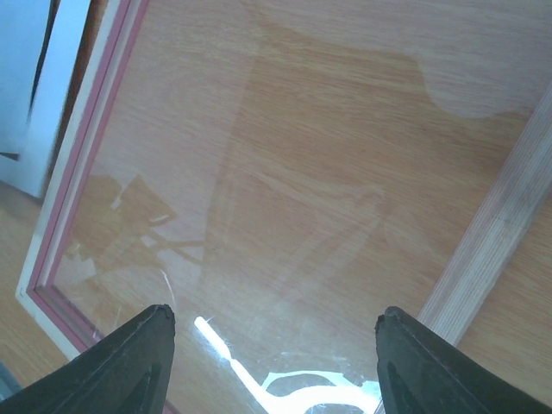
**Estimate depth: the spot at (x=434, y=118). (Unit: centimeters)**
18.5 centimeters.

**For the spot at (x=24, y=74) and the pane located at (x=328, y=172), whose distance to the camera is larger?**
The spot at (x=24, y=74).

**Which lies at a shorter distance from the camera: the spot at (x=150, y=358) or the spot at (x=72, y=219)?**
The spot at (x=150, y=358).

